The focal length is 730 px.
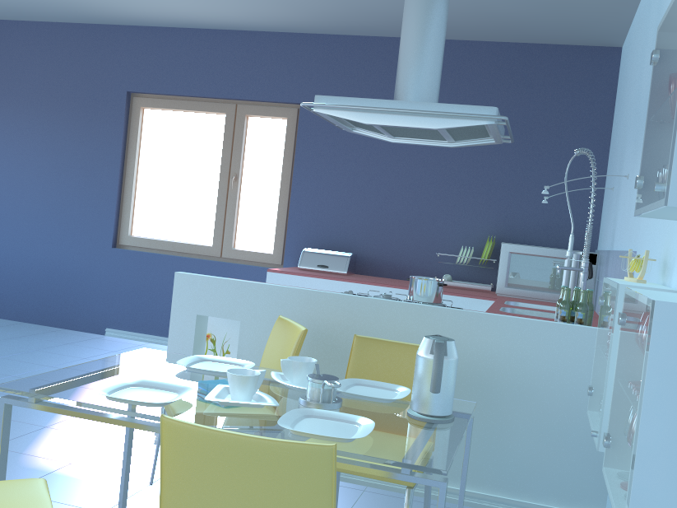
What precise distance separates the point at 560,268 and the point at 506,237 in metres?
1.28

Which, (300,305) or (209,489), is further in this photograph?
(300,305)

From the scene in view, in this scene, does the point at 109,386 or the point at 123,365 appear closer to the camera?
the point at 109,386

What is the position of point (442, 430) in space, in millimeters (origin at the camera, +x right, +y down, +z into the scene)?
(274, 461, 1902)

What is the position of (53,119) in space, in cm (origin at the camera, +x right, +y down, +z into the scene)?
(-235, -110, 609)

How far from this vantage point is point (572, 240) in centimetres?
402

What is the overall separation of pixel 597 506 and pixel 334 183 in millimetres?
3176

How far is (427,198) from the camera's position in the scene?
5251 mm

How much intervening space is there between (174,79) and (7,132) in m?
1.59

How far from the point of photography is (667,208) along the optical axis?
1353 mm

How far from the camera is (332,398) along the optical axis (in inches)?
78.7

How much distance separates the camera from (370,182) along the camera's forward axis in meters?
5.36

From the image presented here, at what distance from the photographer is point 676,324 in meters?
1.29

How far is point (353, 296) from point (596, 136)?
2.66 m

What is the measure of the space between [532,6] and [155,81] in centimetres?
303

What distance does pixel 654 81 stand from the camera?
164 cm

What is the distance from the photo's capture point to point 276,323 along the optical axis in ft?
9.78

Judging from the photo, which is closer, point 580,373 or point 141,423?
point 141,423

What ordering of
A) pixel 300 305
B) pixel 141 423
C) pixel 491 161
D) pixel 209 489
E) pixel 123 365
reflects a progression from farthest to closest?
pixel 491 161
pixel 300 305
pixel 123 365
pixel 141 423
pixel 209 489

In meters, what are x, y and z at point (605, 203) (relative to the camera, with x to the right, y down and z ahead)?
(1.74, -0.33, 4.69)

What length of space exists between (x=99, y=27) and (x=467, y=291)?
366cm

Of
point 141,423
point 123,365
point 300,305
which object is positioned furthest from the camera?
point 300,305

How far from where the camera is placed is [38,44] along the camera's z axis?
6.12 m
